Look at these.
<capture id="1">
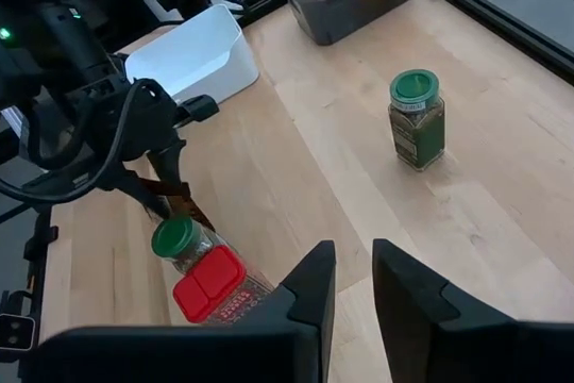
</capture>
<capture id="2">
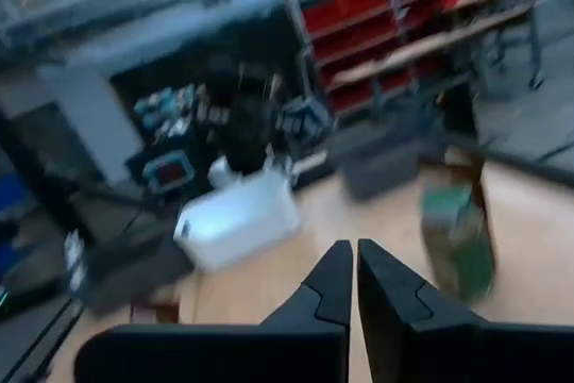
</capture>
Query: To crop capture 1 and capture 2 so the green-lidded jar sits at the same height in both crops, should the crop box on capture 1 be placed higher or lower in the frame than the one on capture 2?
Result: Higher.
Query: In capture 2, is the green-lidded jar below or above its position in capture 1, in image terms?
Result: Below.
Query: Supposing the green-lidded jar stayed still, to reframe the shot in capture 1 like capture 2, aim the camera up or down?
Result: Up.
